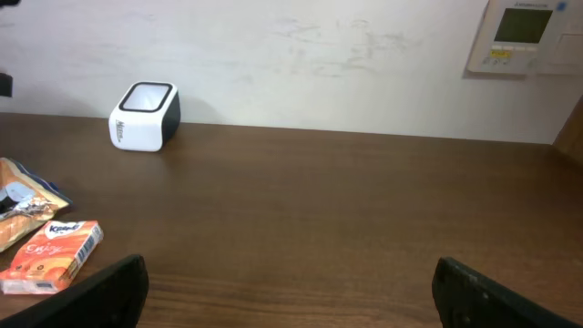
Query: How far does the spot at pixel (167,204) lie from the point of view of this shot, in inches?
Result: Depth: 15.3 in.
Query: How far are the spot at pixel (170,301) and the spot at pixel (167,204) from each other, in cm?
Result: The distance is about 15.0 cm.
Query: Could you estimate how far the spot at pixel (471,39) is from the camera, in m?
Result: Around 0.546 m.
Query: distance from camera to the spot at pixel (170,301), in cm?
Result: 26.7 cm, roughly.
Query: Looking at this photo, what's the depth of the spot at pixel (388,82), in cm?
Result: I'd say 58.7 cm.
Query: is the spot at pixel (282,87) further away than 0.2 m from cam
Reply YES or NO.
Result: YES
